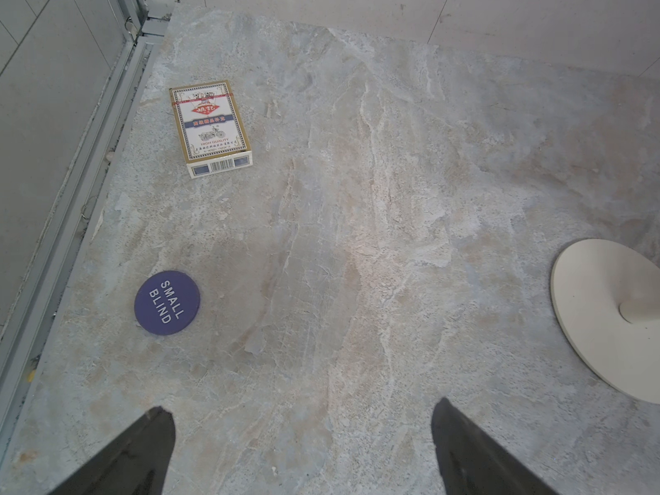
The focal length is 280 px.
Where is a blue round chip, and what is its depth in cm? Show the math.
Pixel: (167, 296)
Edge pixels: (145, 281), (188, 324)
Size in the image = √((188 − 145)² + (324 − 281)²) = 61 px
Physical size ≈ 4.7 cm
Depth = focal length × physical size / size in the image = 280 × 4.7 / 61 = 21.6 cm
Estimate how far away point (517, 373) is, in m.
0.22
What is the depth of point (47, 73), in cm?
26.6
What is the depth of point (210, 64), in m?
0.31
